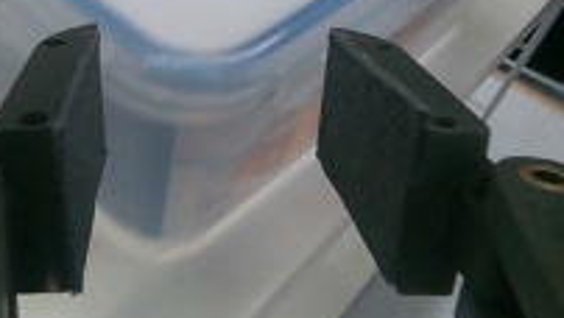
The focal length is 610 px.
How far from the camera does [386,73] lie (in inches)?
3.48

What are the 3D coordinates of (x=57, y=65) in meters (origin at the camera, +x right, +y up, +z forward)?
(-0.033, 0.013, 0.083)

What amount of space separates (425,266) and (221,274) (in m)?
0.07

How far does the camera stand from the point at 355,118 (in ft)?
0.31

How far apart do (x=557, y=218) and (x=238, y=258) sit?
0.10 meters

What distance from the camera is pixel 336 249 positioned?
1.291 ft

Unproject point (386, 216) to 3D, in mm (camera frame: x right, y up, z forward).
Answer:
(14, -8, 91)

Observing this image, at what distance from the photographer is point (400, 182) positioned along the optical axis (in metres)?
0.09

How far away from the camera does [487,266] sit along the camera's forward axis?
0.08 meters

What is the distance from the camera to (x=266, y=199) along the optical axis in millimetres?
173

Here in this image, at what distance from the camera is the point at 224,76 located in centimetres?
10.6

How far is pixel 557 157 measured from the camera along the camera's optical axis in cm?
52.1

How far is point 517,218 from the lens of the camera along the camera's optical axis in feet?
0.23

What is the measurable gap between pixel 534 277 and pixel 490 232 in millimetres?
12

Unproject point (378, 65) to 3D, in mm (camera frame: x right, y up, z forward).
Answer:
(14, 14, 91)

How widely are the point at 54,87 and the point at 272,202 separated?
0.10m
